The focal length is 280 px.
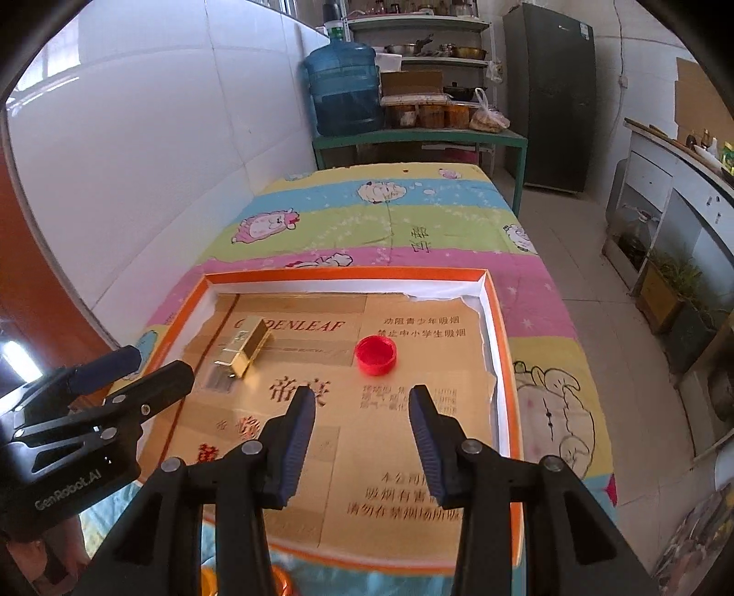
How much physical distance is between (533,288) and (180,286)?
17.74 inches

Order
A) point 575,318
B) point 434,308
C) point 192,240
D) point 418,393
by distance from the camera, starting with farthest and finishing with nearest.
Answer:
point 575,318 > point 192,240 > point 434,308 > point 418,393

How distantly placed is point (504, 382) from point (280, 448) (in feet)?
0.494

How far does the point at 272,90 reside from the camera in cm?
55.9

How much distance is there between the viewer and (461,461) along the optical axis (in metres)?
0.071

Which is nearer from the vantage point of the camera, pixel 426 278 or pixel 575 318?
pixel 426 278

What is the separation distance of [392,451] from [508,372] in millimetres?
91

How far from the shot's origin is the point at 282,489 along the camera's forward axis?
0.212ft

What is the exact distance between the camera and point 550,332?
0.215m

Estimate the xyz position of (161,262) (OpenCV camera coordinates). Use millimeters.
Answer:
(-295, -85, 327)

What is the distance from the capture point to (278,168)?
2.185ft

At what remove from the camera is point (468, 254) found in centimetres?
30.3

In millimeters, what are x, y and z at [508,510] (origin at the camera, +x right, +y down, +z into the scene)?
(35, 45, 49)

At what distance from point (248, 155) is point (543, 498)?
701 millimetres

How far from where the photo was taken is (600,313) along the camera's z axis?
833mm

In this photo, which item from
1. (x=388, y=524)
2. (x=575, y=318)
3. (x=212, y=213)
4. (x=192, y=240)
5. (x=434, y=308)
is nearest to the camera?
(x=388, y=524)

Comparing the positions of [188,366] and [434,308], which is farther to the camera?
[434,308]

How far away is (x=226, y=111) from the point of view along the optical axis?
1.342ft

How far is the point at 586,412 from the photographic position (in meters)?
0.158

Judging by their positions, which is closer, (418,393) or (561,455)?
(418,393)

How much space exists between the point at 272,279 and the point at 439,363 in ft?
0.594

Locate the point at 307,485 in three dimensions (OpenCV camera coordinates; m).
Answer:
(-0.037, 0.107, 0.157)

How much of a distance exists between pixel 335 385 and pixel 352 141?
97.9 cm
